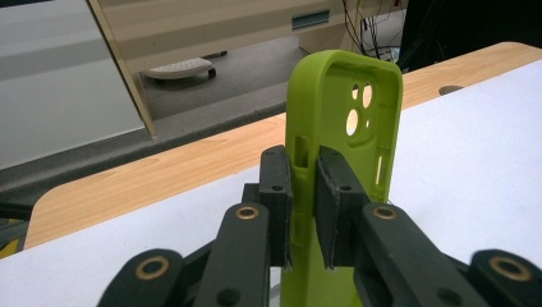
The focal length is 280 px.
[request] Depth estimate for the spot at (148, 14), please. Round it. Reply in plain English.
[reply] 106 centimetres.
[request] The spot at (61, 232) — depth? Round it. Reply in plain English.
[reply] About 26 centimetres from the camera.
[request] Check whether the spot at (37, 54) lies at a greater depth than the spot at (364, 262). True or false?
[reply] True
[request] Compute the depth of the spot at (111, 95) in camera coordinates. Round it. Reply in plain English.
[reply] I'd estimate 116 centimetres.
